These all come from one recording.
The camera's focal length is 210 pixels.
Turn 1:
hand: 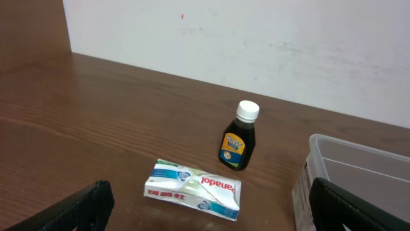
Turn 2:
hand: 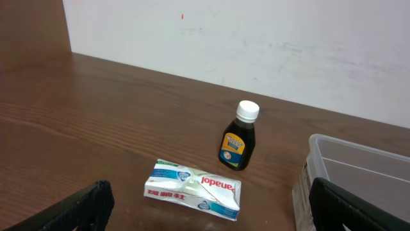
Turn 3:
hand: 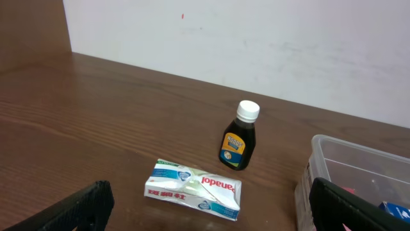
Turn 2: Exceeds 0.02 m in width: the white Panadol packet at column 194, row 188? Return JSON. {"value": true}
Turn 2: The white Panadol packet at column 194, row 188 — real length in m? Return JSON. {"value_m": 0.118}
